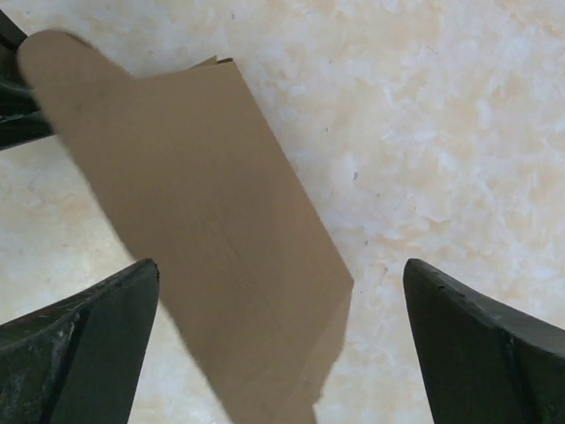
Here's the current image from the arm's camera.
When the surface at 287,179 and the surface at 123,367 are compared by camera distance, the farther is the surface at 287,179.
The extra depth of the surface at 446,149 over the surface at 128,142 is 16.1 centimetres.
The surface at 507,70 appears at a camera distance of 37.4 centimetres.
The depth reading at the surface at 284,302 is 24.5 centimetres.
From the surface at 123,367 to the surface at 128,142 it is 11.9 centimetres.
